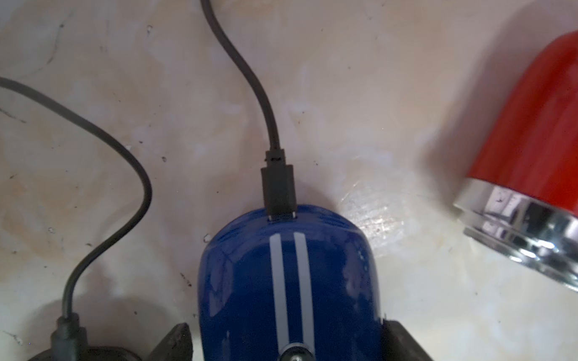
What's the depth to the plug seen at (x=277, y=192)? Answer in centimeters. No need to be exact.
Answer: roughly 9 cm
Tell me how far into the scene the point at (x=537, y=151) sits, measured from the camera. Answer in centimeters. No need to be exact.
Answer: roughly 8 cm
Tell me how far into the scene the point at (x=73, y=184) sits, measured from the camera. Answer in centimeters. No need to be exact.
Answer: roughly 9 cm
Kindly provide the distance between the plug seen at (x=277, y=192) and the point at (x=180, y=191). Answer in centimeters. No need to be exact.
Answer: roughly 4 cm
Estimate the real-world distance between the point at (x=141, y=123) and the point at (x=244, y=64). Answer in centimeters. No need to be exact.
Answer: roughly 4 cm
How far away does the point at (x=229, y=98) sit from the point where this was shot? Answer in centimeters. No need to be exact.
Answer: roughly 9 cm
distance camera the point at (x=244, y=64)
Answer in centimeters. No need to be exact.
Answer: roughly 9 cm
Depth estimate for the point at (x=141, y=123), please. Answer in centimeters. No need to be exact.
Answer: roughly 9 cm
